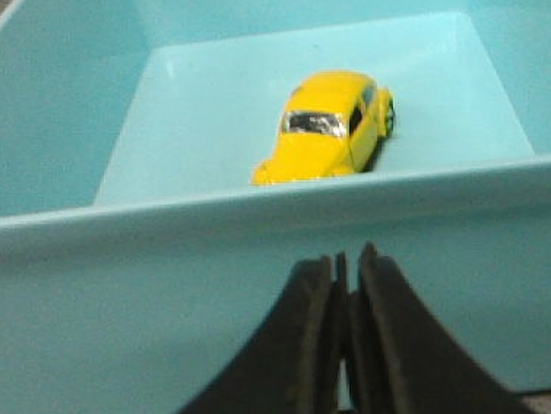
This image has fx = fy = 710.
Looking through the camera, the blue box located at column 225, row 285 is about 20.9 cm away.
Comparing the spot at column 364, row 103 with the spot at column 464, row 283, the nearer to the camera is the spot at column 464, row 283.
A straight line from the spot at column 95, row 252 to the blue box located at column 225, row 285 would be 3.7 cm long.
